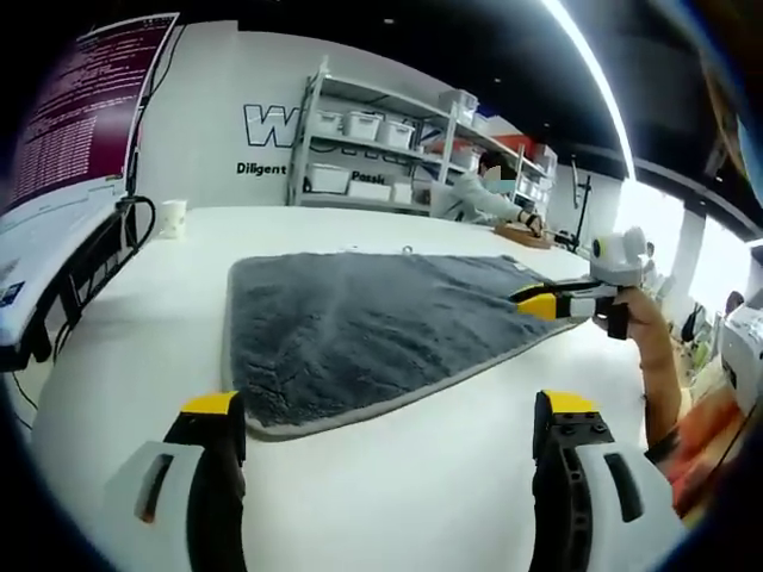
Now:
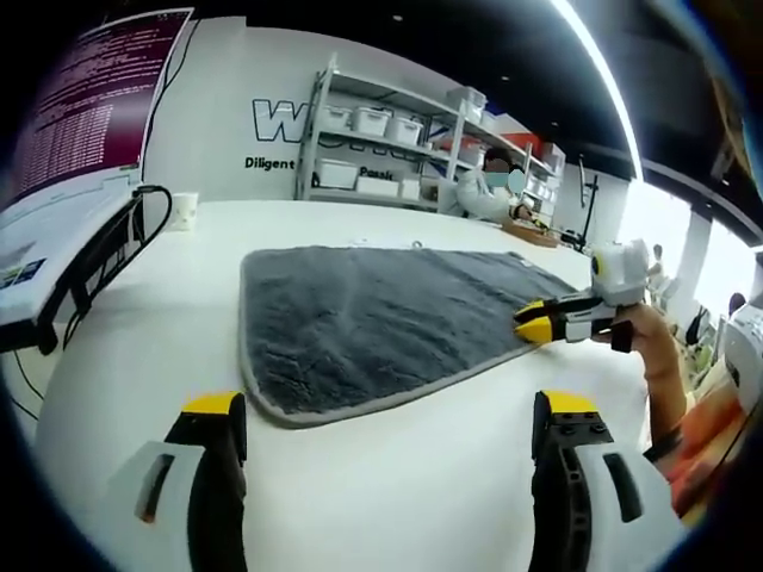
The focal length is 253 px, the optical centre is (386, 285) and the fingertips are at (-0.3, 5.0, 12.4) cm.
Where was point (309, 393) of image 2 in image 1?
[286, 405]
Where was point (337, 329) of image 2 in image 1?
[319, 336]
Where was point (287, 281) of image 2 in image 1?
[275, 290]
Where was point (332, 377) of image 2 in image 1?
[310, 388]
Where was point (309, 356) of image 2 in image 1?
[288, 367]
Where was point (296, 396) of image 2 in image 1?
[273, 408]
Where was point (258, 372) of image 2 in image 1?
[239, 383]
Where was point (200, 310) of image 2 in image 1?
[187, 321]
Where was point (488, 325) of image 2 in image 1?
[473, 331]
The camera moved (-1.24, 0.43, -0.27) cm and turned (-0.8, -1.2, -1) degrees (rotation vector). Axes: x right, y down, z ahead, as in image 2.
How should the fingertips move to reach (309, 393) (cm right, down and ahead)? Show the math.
In image 1: (286, 405)
Lens distortion: too large to triangulate
Depth by eye ≈ 15.4 cm
Right of the camera ≈ -5.2 cm
Down from the camera ≈ 7.4 cm
Offset = (right, down, depth) - fingertips = (-5.2, 7.4, 15.4) - (-0.3, 5.0, 12.4) = (-4.9, 2.4, 3.0) cm
Would the fingertips close on that exact spot? no
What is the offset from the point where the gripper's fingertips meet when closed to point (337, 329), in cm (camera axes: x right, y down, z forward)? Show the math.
In image 1: (319, 336)
Lens distortion: too large to triangulate
Depth by eye ≈ 22.9 cm
Right of the camera = (x - centre x) * depth / focal length = (337 - 386) * 22.9 / 253 = -4.4 cm
Down from the camera = (y - centre y) * depth / focal length = (329 - 285) * 22.9 / 253 = 4.0 cm
Offset = (right, down, depth) - fingertips = (-4.4, 4.0, 22.9) - (-0.3, 5.0, 12.4) = (-4.1, -1.0, 10.5) cm
Would the fingertips close on that exact spot? no
